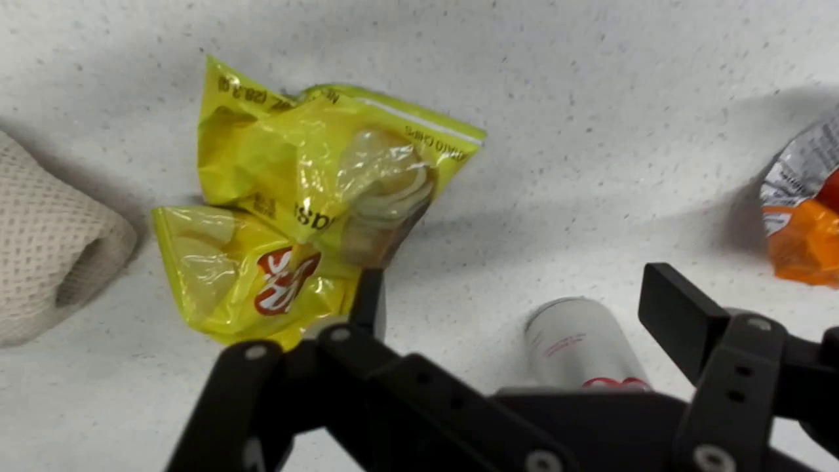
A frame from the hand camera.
[request] Estimate the camera's range to the yellow bag at pixel 333,159.
[reply] 0.197 m
[request] How much is the width of the yellow bag at pixel 333,159?
[reply] 0.072 m
[request] Please estimate the real-world length of the yellow bag at pixel 333,159, taking its longest visible dimension.
[reply] 0.110 m
